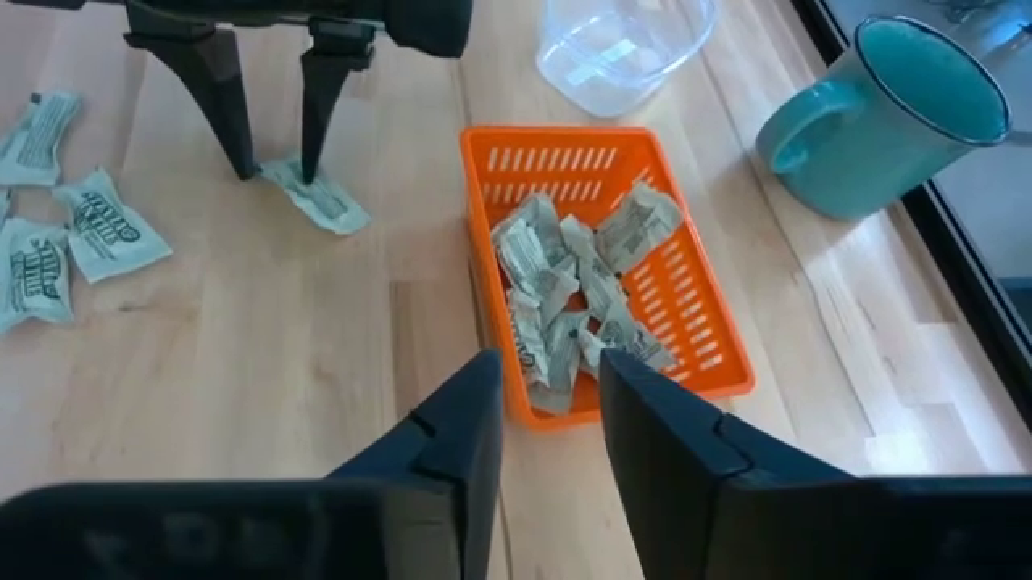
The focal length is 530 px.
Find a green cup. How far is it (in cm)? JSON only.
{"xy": [905, 107], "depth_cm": 29.9}
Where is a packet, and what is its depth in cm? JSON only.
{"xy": [116, 244], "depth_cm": 24.1}
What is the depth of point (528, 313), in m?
0.255
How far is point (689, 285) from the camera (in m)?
0.266
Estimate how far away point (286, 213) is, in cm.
27.6
